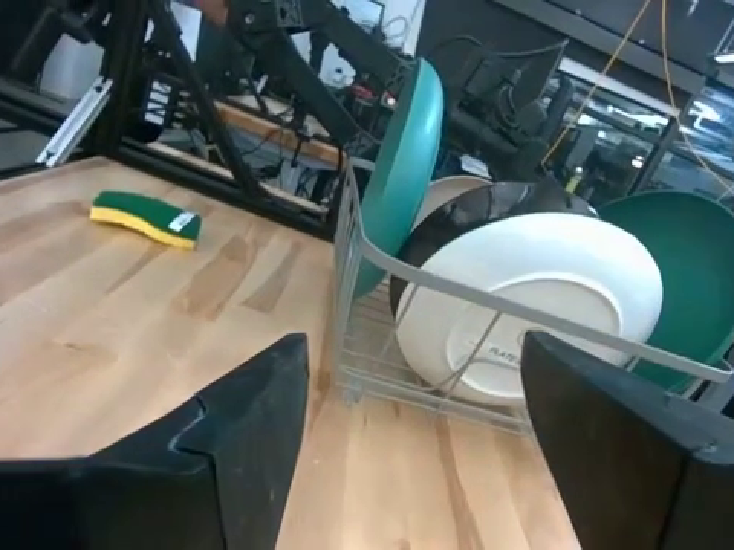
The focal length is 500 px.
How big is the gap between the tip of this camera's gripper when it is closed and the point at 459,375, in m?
0.307

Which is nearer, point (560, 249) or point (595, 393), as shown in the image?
point (595, 393)

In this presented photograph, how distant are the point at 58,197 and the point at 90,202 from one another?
31 millimetres

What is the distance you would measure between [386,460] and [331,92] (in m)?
0.527

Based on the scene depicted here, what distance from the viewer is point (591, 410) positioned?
3.07 inches

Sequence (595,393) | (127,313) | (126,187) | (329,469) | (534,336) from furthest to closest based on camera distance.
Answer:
(126,187) > (127,313) > (329,469) > (534,336) > (595,393)

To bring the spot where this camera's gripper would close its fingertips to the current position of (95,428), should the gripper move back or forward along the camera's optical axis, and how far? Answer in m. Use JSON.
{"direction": "forward", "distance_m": 0.181}

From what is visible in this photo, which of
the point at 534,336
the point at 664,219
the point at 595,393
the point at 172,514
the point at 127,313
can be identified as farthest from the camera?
the point at 664,219

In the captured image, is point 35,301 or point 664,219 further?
point 664,219

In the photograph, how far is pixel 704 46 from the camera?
4.003 meters

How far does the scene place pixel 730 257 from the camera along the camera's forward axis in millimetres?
411

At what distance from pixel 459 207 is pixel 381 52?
35.9 cm

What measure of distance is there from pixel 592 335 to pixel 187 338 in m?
0.305

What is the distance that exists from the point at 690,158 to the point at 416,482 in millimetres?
4784

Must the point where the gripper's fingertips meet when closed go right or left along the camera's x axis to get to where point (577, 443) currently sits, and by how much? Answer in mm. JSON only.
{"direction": "right", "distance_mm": 21}

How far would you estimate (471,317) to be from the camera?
365 millimetres

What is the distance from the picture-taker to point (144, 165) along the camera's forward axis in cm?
71.9

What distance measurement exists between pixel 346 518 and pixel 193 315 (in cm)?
22.4

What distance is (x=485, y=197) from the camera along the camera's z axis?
0.412m

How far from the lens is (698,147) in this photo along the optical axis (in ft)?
13.369

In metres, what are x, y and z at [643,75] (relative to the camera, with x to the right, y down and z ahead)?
(2.383, -1.721, 4.160)

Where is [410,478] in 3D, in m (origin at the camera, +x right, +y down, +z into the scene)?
(0.031, 0.143, 0.348)

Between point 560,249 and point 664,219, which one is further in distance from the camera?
point 664,219

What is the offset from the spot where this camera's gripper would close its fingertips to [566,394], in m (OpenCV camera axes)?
(0.020, 0.004, -0.023)

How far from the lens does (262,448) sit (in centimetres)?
7.6

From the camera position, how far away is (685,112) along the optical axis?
13.476ft

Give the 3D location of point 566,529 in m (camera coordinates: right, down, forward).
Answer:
(0.145, 0.185, 0.357)
